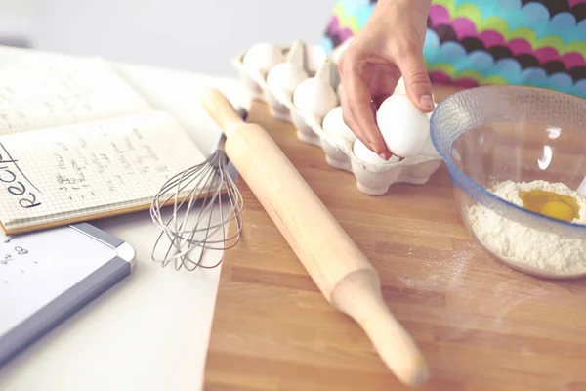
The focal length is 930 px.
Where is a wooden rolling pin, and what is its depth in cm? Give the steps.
Location: (316, 238)
Endpoints: (208, 91), (422, 381)
Size in the image = √((422 − 208)² + (381 − 91)²) = 360 px
Real size ≈ 28.8 cm
Depth = focal length × real size ÷ size in the image = 930 × 28.8 ÷ 360 = 74.4 cm
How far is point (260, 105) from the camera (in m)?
0.980
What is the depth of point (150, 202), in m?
0.815
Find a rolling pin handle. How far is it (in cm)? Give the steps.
Location: (381, 325)
Endpoints: (346, 277), (422, 383)
Size in the image = √((422 − 346)² + (383 − 277)²) = 130 px
Real size ≈ 9.6 cm
Depth = focal length × real size ÷ size in the image = 930 × 9.6 ÷ 130 = 68.7 cm
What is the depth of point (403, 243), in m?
0.803
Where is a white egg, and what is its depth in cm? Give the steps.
Location: (402, 125)
Endpoints: (390, 96), (415, 153)
Size in the image = √((415 − 390)² + (153 − 96)²) = 62 px
Real size ≈ 5.4 cm
Depth = focal length × real size ÷ size in the image = 930 × 5.4 ÷ 62 = 81.0 cm
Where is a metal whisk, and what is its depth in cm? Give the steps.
Location: (197, 211)
Endpoints: (176, 268), (244, 113)
Size in the image = √((244 − 176)² + (268 − 113)²) = 169 px
Real size ≈ 15.0 cm
Depth = focal length × real size ÷ size in the image = 930 × 15.0 ÷ 169 = 82.5 cm
